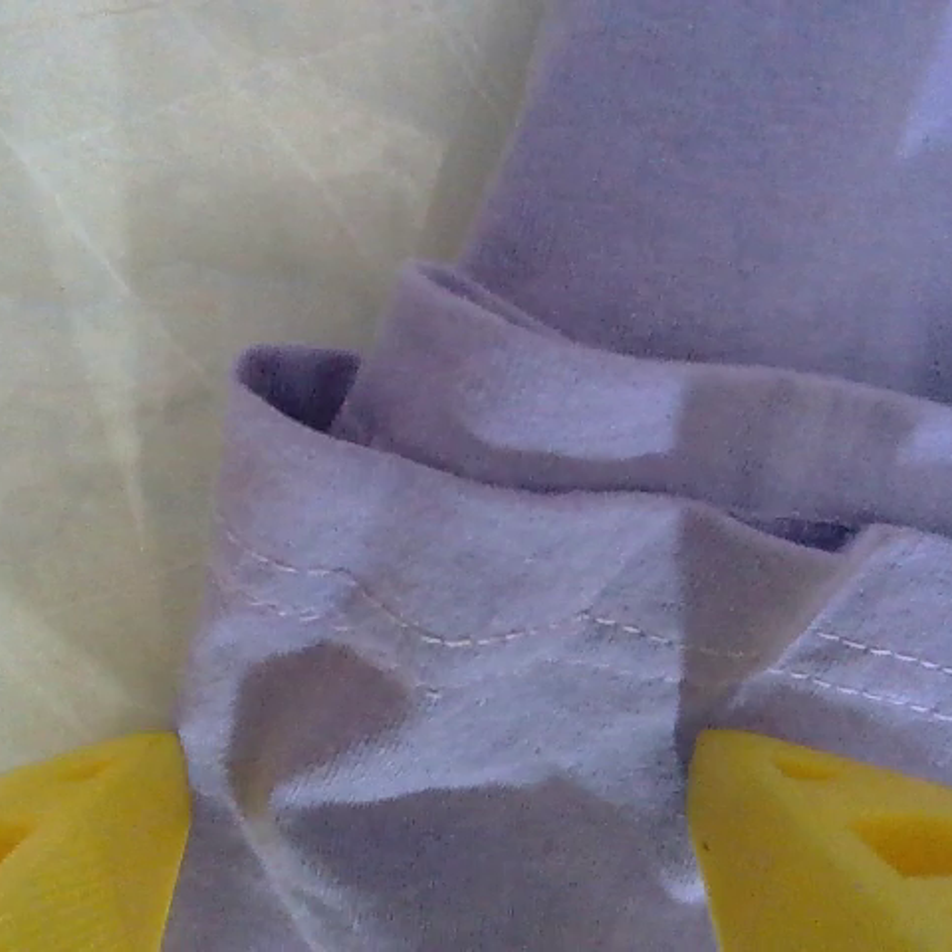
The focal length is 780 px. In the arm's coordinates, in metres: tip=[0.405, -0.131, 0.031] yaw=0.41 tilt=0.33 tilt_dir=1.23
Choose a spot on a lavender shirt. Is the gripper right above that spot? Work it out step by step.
Lavender shirt: at (641, 217)
Going straight down, the gripper lands at: (437, 773)
Error right in the image ≈ 0.022 m
Error up in the image ≈ 0.063 m
Image right, in the arm's axes = (cos(yaw), sin(yaw)) = (cos(0.41), sin(0.41)) = (0.917, 0.399)
Image up, in the arm's axes = (-sin(yaw), cos(yaw)) = (-0.399, 0.917)
Move = error right × image right + error up × image up = 0.022 × (0.917, 0.399) + 0.063 × (-0.399, 0.917) = (-0.005, 0.067) m
Goal = tip + move = (0.405, -0.131) + (-0.005, 0.067) = (0.400, -0.064) m
Distance to move = √((-0.005)² + 0.067²) = 0.067 m
Lined up (within 0.02 m)? 0.067 ≥ 0.02, so no
